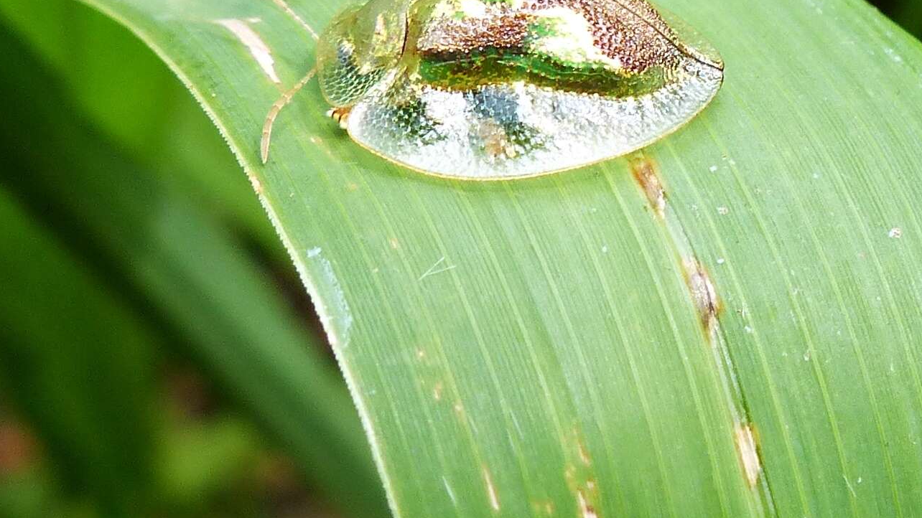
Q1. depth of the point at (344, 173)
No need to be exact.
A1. 4 cm

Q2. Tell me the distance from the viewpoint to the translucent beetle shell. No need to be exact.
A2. 4 cm

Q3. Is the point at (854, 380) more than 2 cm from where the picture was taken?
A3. yep

